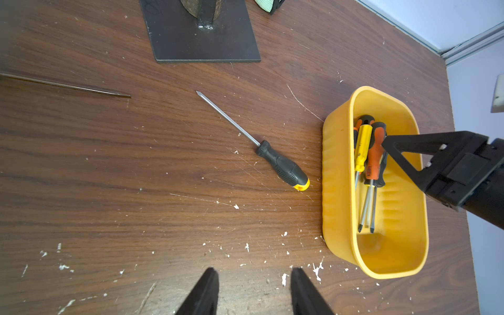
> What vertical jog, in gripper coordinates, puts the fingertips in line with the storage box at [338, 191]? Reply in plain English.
The TCP, moving up or down in the gripper frame to center on the storage box at [338, 191], needs to go 43 mm down.
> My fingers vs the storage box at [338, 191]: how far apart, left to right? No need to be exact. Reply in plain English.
Taken left-right from the claw, the storage box at [338, 191] is located 116 mm right.
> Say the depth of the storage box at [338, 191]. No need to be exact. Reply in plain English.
Relative to the camera, the storage box at [338, 191] sits at a depth of 238 mm.
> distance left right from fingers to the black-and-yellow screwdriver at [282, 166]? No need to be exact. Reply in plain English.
Seen from the wrist camera, the black-and-yellow screwdriver at [282, 166] is offset from the fingertips by 41 mm right.
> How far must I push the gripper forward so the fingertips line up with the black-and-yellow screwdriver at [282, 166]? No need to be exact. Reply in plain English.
The forward offset of the black-and-yellow screwdriver at [282, 166] from the gripper's fingertips along the gripper's pointing direction is 151 mm.
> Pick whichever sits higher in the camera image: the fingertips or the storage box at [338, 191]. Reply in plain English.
The storage box at [338, 191] is higher in the camera image.
